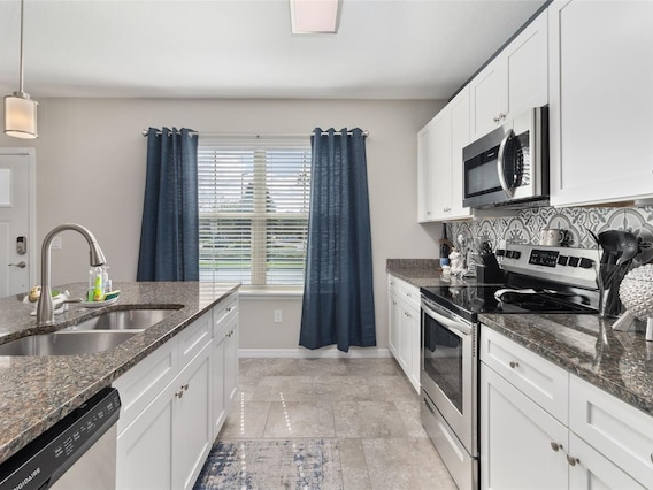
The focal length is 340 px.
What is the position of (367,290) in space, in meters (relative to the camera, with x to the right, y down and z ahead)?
(0.38, 0.43, 3.24)

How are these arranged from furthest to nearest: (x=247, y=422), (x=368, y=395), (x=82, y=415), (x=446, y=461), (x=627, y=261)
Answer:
(x=368, y=395) → (x=247, y=422) → (x=446, y=461) → (x=627, y=261) → (x=82, y=415)

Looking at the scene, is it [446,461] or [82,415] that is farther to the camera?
[446,461]

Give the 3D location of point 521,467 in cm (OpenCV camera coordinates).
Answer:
(65, 74, 116)

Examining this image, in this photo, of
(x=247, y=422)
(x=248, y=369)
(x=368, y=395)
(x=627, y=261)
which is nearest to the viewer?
(x=627, y=261)

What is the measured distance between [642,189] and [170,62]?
2921 millimetres

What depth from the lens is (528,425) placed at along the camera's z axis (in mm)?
1133

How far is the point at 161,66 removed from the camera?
2653 millimetres

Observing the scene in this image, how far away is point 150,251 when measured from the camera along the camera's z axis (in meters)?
3.16

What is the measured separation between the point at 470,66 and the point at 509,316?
2.16m

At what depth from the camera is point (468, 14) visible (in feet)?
6.80

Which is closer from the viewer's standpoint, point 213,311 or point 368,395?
point 213,311

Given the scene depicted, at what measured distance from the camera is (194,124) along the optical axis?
3300 mm

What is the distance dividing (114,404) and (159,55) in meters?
2.56

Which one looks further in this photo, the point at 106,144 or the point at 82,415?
the point at 106,144

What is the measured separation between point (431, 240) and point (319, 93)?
1764 millimetres

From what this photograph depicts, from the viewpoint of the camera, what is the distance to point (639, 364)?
2.87 ft

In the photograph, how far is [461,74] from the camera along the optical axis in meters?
2.82

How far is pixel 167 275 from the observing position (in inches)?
124

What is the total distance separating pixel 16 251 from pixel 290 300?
2.69 metres

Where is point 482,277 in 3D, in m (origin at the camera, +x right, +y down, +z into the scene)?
(1.02, 0.22, 2.28)

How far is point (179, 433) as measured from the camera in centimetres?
130

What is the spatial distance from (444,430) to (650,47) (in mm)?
1724
